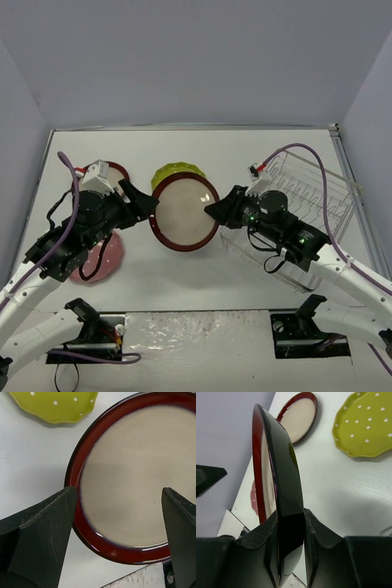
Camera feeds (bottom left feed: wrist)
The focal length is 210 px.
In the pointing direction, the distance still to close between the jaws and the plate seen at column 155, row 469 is 0.063 m.
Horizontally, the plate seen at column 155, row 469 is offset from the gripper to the right.
